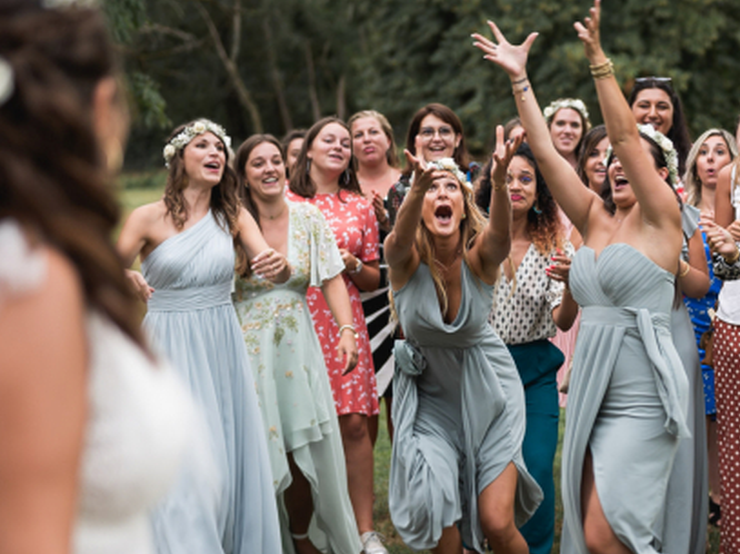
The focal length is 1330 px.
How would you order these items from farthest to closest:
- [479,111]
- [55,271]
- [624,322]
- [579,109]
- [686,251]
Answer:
[479,111], [579,109], [686,251], [624,322], [55,271]

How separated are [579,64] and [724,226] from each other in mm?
21881

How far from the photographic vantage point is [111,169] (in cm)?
183

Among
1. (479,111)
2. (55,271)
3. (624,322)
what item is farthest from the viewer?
(479,111)

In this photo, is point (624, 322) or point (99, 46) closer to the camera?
point (99, 46)

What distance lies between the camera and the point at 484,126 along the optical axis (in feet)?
97.3

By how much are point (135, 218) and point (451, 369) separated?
1.59 m

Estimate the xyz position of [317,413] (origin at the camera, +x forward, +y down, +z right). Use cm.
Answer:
(713, 73, -28)

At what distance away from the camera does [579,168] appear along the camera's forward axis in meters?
7.28

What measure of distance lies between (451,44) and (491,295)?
2509 centimetres

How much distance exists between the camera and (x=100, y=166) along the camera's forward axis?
1769 mm

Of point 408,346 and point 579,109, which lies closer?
point 408,346

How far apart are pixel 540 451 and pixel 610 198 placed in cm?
176

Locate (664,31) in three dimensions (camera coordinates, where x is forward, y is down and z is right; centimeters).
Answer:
(2886, -540, 647)

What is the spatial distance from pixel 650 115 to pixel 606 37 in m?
23.0

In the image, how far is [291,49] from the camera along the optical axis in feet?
144

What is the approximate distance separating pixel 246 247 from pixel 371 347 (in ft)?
6.33

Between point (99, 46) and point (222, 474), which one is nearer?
point (99, 46)

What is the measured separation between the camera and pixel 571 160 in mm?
8261

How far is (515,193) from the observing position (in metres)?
6.98

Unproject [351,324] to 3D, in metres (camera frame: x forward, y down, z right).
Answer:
(6.98, 0.25, -0.09)

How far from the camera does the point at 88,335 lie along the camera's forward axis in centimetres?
171

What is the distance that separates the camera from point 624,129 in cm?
503
